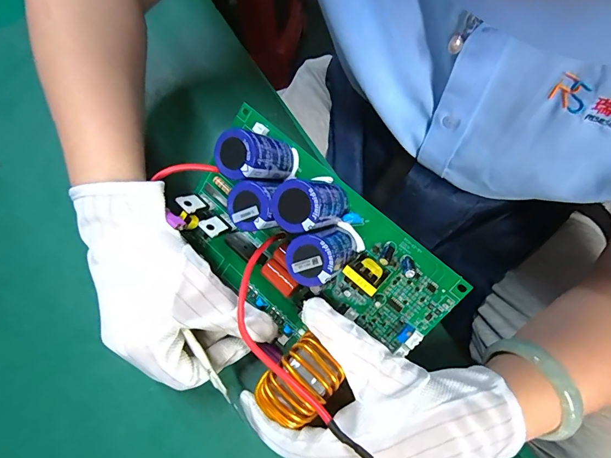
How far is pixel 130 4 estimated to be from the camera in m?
0.264

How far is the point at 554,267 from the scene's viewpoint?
0.379 m

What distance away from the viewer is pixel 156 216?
221mm

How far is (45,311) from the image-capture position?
29.5cm

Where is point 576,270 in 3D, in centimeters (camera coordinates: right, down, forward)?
(27.1, 4.3, 36.5)

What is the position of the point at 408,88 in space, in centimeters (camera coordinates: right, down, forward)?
(8.3, -11.2, 30.5)

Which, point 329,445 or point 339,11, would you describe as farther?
point 339,11

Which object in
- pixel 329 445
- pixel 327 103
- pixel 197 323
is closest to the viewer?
pixel 329 445

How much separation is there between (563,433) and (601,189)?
172 mm

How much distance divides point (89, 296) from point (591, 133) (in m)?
0.381

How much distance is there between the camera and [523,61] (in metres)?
0.244

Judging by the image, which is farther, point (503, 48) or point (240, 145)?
point (503, 48)

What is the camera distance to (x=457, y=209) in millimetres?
416

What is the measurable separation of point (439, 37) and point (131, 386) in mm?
338

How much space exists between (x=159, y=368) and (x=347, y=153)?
337 mm

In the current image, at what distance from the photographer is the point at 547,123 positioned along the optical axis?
254 mm

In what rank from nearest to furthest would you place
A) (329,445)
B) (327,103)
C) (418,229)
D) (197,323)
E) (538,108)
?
1. (329,445)
2. (197,323)
3. (538,108)
4. (418,229)
5. (327,103)

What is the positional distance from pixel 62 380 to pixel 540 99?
39.7cm

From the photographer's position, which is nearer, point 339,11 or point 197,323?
point 197,323

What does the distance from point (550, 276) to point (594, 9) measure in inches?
10.09

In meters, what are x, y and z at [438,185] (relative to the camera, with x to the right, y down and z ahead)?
(0.147, -0.047, 0.410)

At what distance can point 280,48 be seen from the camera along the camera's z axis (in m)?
1.110

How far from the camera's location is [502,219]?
1.399 ft
